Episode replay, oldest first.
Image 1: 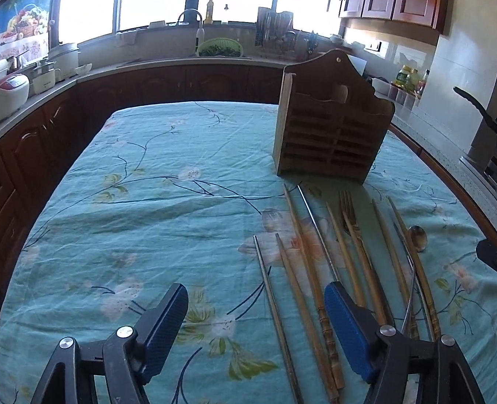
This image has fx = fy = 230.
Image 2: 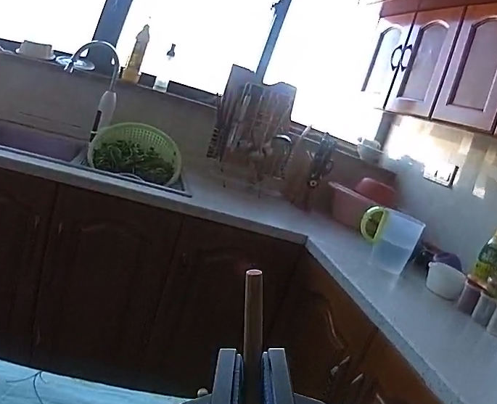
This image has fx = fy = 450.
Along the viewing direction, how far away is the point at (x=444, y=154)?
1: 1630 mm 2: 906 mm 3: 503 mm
1
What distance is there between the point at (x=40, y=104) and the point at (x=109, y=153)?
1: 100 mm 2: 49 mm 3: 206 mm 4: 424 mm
4
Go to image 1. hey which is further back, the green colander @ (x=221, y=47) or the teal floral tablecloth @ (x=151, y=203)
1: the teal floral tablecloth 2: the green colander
2
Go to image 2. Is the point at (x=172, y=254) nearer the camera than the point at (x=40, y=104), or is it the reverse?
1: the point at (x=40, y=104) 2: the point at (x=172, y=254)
2
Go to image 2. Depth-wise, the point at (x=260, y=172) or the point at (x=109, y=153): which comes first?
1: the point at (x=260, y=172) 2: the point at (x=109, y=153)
2
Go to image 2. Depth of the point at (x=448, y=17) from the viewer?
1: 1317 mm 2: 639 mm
1
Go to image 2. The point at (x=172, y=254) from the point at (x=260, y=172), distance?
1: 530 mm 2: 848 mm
1
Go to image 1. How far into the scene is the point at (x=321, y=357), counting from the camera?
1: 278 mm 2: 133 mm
2
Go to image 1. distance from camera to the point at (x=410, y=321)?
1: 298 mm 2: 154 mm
2
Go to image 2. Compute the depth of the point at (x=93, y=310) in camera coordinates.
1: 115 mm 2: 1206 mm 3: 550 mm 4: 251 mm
2
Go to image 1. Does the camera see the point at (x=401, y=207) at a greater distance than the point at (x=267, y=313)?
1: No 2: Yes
2
